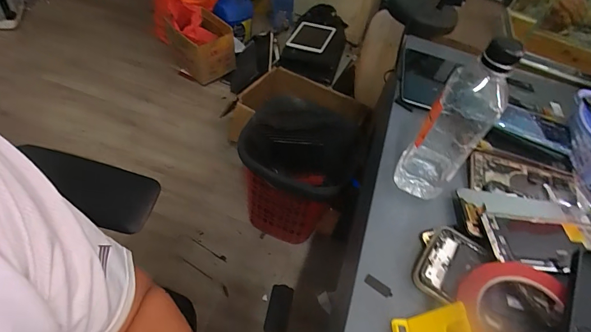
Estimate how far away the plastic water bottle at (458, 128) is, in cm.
38.2
